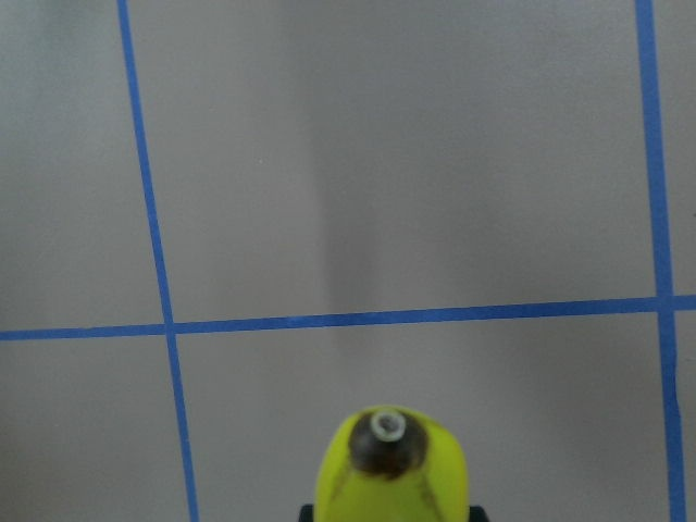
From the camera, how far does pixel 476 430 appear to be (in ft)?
1.247

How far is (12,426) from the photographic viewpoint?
529 millimetres

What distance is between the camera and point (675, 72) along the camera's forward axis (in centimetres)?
32.0

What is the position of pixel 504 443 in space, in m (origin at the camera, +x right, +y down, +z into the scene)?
(0.116, 0.138, 0.375)

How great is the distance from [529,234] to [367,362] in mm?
158

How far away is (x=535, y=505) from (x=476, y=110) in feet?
0.963

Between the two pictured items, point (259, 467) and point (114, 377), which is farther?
point (114, 377)

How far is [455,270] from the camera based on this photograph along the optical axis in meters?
0.374

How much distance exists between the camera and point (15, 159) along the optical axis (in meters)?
0.493

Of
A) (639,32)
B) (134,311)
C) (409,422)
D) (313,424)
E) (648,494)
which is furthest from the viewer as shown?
(134,311)

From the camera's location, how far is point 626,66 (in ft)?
1.077

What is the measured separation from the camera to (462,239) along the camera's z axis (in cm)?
37.1

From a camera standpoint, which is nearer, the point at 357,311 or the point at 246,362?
the point at 357,311

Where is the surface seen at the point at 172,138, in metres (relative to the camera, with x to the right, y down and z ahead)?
(-0.153, -0.105, 0.437)

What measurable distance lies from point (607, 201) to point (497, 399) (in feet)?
0.528

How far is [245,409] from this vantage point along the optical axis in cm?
44.0

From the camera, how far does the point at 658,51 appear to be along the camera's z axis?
0.322 m

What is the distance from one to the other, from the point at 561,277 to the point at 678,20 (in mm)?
179

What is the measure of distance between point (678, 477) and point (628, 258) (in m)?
0.155

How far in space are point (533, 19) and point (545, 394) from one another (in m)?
0.263

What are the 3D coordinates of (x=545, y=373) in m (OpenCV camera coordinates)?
(0.142, 0.082, 0.361)

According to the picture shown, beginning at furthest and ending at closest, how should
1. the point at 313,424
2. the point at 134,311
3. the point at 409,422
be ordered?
1. the point at 134,311
2. the point at 313,424
3. the point at 409,422

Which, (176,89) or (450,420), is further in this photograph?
(176,89)
